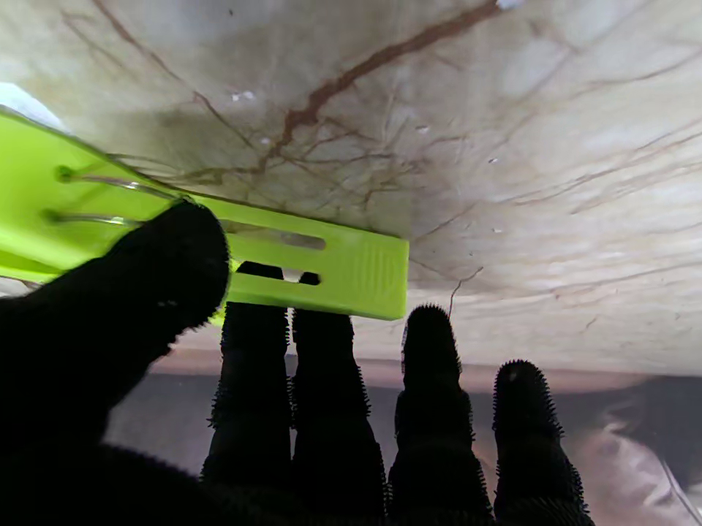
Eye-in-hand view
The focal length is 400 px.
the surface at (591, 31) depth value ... 6 cm
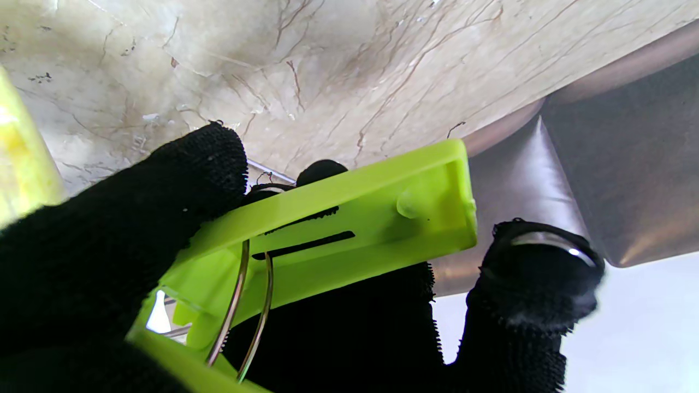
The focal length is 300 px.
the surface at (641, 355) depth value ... 29 cm
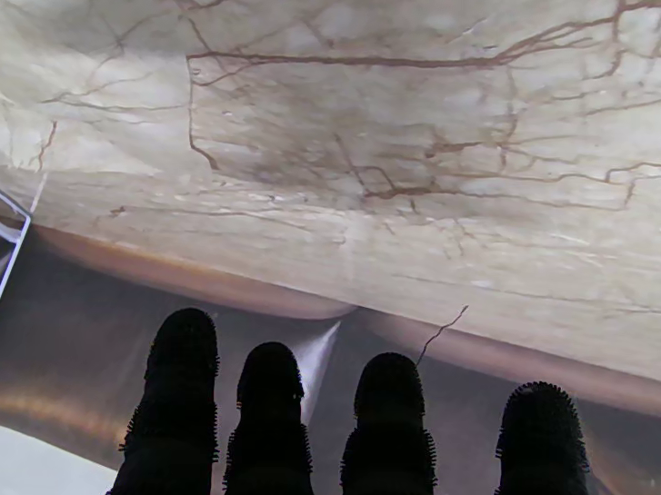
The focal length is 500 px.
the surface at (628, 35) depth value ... 10 cm
